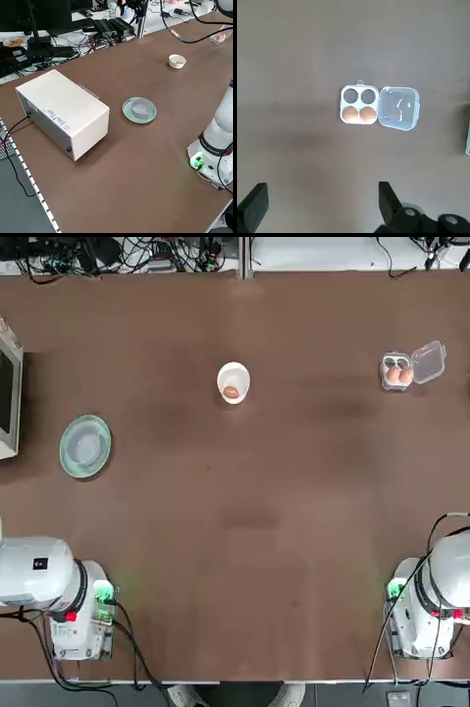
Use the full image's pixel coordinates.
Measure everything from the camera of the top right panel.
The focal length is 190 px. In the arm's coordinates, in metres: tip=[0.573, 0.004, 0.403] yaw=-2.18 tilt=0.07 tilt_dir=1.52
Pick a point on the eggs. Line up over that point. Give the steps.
Eggs: pixel (368, 114)
Spot straight below the gripper: (340, 116)
Gap right in the image ~ 0.074 m
Gap up in the image ~ 0.006 m
Image right, in the arm's axes = (cos(yaw), sin(yaw)) = (cos(-2.18), sin(-2.18)) = (-0.572, -0.820)
Image up, in the arm's axes = (-sin(yaw), cos(yaw)) = (0.820, -0.572)
Move = gap right * image right + gap up * image up = 0.074 * (-0.572, -0.820) + 0.006 * (0.820, -0.572) = (-0.037, -0.064) m
Target = tip + move = (0.573, 0.004) + (-0.037, -0.064) = (0.536, -0.060) m
Length of the move = sqrt((-0.037)**2 + (-0.064)**2) = 0.074 m
Already lined up (within 0.02 m)? 0.074 >= 0.02, so no
